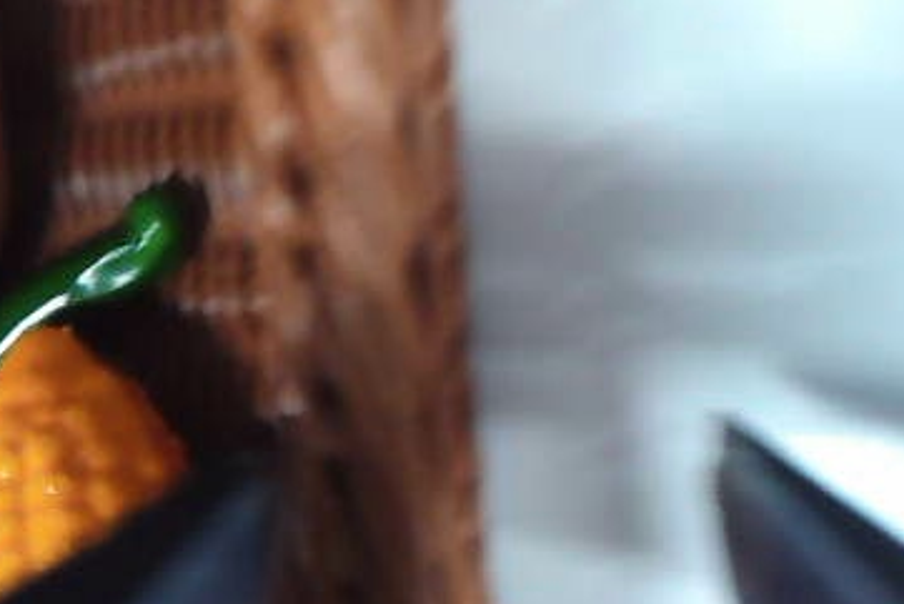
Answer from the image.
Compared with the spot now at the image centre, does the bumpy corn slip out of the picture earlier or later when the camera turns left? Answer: later
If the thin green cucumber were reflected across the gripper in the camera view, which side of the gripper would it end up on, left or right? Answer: right
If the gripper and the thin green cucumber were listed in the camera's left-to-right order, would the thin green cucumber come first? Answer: yes
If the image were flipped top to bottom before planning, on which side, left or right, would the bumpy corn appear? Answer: left
